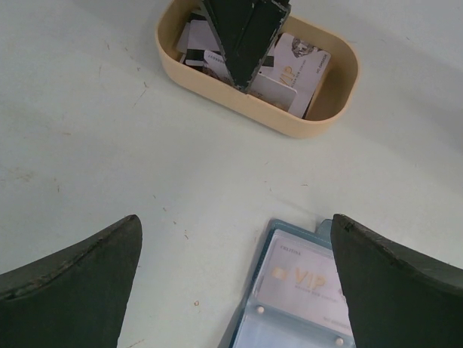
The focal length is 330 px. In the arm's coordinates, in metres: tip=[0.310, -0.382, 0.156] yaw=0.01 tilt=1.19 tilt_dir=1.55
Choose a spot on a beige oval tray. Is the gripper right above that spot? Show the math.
Beige oval tray: at (327, 107)
Going straight down, the gripper lands at: (224, 251)
Offset right in the image ~ 0.097 m
Offset up in the image ~ 0.135 m
Image right, in the arm's axes = (cos(yaw), sin(yaw)) = (cos(0.01), sin(0.01)) = (1.000, 0.010)
Image up, in the arm's axes = (-sin(yaw), cos(yaw)) = (-0.010, 1.000)
Move = offset right * image right + offset up * image up = 0.097 * (1.000, 0.010) + 0.135 * (-0.010, 1.000) = (0.096, 0.136) m
New position = tip + move = (0.310, -0.382) + (0.096, 0.136) = (0.406, -0.246) m
Distance to move = sqrt(0.096**2 + 0.136**2) = 0.166 m
Lined up (within 0.02 m)? 0.166 >= 0.02, so no
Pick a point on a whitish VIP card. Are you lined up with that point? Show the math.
Whitish VIP card: at (298, 288)
Going straight down, the gripper lands at: (224, 251)
Offset right in the image ~ 0.062 m
Offset up in the image ~ -0.032 m
Image right, in the arm's axes = (cos(yaw), sin(yaw)) = (cos(0.01), sin(0.01)) = (1.000, 0.010)
Image up, in the arm's axes = (-sin(yaw), cos(yaw)) = (-0.010, 1.000)
Move = offset right * image right + offset up * image up = 0.062 * (1.000, 0.010) + (-0.032) * (-0.010, 1.000) = (0.062, -0.031) m
New position = tip + move = (0.310, -0.382) + (0.062, -0.031) = (0.372, -0.413) m
Distance to move = sqrt(0.062**2 + (-0.031)**2) = 0.069 m
Lined up (within 0.02 m)? 0.069 >= 0.02, so no
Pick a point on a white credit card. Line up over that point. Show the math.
White credit card: at (300, 60)
Going straight down, the gripper lands at: (224, 251)
Offset right in the image ~ 0.072 m
Offset up in the image ~ 0.181 m
Image right, in the arm's axes = (cos(yaw), sin(yaw)) = (cos(0.01), sin(0.01)) = (1.000, 0.010)
Image up, in the arm's axes = (-sin(yaw), cos(yaw)) = (-0.010, 1.000)
Move = offset right * image right + offset up * image up = 0.072 * (1.000, 0.010) + 0.181 * (-0.010, 1.000) = (0.070, 0.182) m
New position = tip + move = (0.310, -0.382) + (0.070, 0.182) = (0.380, -0.200) m
Distance to move = sqrt(0.070**2 + 0.182**2) = 0.195 m
Lined up already (within 0.02 m)? 0.195 >= 0.02, so no
